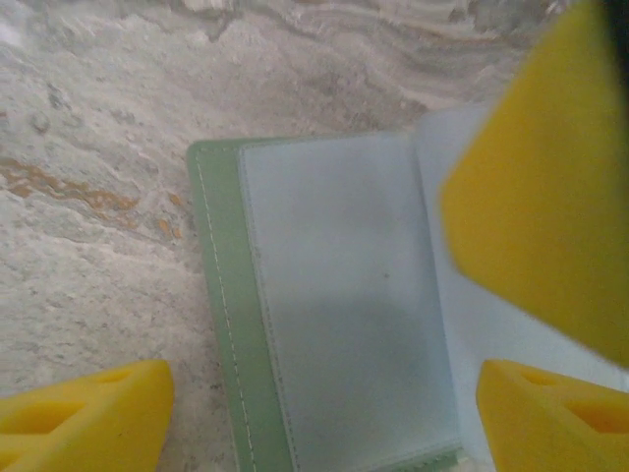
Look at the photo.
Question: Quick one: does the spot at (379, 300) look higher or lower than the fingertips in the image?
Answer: Higher.

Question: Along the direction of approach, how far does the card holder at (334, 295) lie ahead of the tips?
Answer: Approximately 3.4cm.

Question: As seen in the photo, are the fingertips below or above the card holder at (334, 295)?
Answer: Below.

